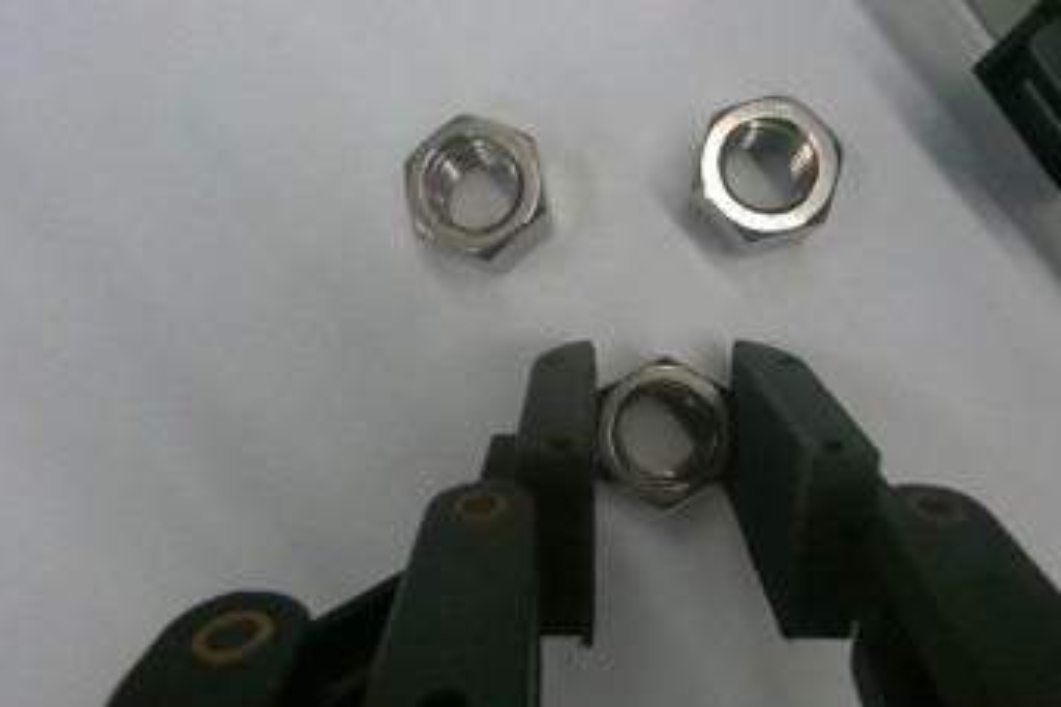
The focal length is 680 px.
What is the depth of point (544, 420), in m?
0.078
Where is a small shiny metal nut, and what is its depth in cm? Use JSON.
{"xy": [767, 125], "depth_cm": 10.3}
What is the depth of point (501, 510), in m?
0.069
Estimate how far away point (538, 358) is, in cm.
10.8
